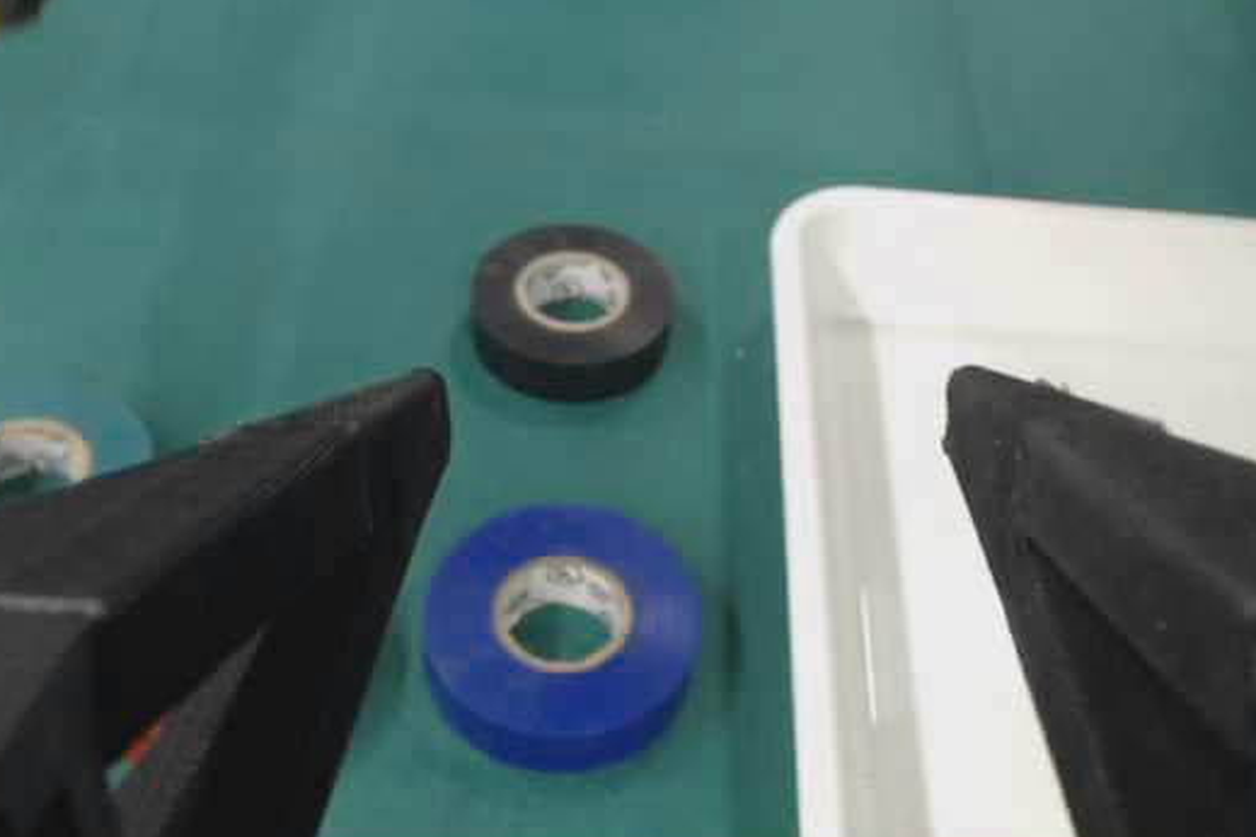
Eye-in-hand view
[request] What width must the gripper clear to close on the blue roll located at (538, 712)? No need to be exact. Tell me briefly.
[reply] It measures about 7 cm.
[request] What's the depth of the black tape roll located at (555, 359) in this frame? No need to be exact. Tell me briefly.
[reply] That's 48 cm.
[request] For my lab report, what is the width of the black tape roll located at (555, 359)? No need to be exact. Tell me briefly.
[reply] It measures about 6 cm.
